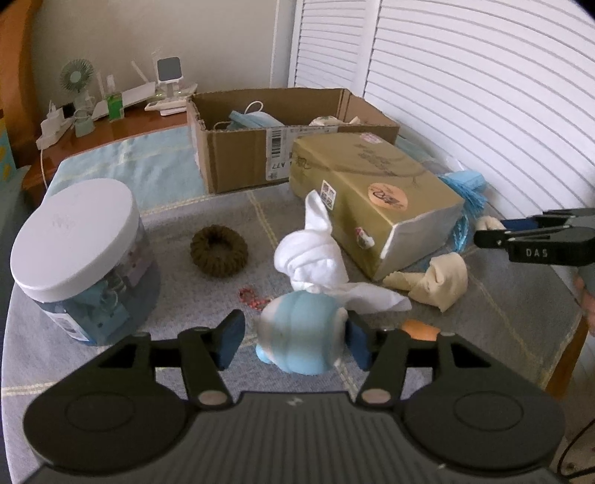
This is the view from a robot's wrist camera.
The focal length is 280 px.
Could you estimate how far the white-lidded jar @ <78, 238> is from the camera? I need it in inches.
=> 4.7in
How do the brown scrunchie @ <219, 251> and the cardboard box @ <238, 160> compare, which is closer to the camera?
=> The brown scrunchie
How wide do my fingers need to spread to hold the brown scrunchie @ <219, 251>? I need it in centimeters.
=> 4.2cm
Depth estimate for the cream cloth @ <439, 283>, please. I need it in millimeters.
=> 176mm
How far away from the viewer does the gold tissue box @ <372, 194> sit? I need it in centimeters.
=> 18.1cm
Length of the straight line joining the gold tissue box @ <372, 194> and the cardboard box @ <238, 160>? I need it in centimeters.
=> 13.0cm
